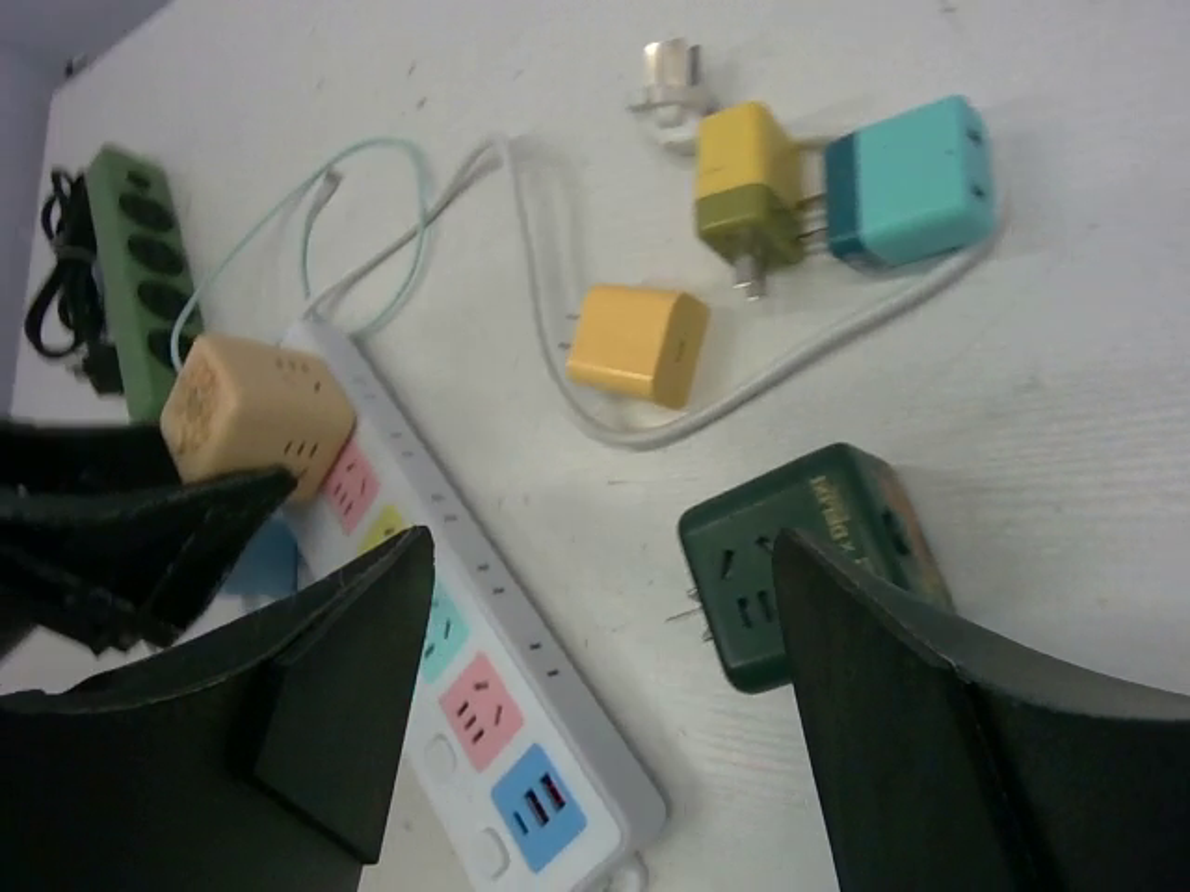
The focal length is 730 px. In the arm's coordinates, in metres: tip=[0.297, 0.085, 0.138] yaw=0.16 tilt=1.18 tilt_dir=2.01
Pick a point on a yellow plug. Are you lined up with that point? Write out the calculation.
Yellow plug: pixel (638, 339)
Where the gripper would land if it went straight down: (738, 563)
Gap right in the image ≈ -0.048 m
Gap up in the image ≈ 0.085 m
Image right, in the arm's axes = (cos(yaw), sin(yaw)) = (cos(0.16), sin(0.16)) = (0.987, 0.159)
Image up, in the arm's axes = (-sin(yaw), cos(yaw)) = (-0.159, 0.987)
Move = gap right * image right + gap up * image up = -0.048 * (0.987, 0.159) + 0.085 * (-0.159, 0.987) = (-0.061, 0.076) m
Target = tip + move = (0.297, 0.085) + (-0.061, 0.076) = (0.236, 0.161) m
Distance to move = sqrt((-0.061)^2 + 0.076^2) = 0.097 m
Lined up (within 0.02 m)? 0.097 >= 0.02, so no
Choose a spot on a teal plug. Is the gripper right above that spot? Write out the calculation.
Teal plug: pixel (912, 190)
Where the gripper would land if it went straight down: (738, 563)
Gap right in the image ≈ 0.050 m
Gap up in the image ≈ 0.109 m
Image right, in the arm's axes = (cos(yaw), sin(yaw)) = (cos(0.16), sin(0.16)) = (0.987, 0.159)
Image up, in the arm's axes = (-sin(yaw), cos(yaw)) = (-0.159, 0.987)
Move = gap right * image right + gap up * image up = 0.050 * (0.987, 0.159) + 0.109 * (-0.159, 0.987) = (0.032, 0.116) m
Target = tip + move = (0.297, 0.085) + (0.032, 0.116) = (0.329, 0.201) m
Distance to move = sqrt(0.032^2 + 0.116^2) = 0.120 m
Lined up (within 0.02 m)? 0.120 >= 0.02, so no
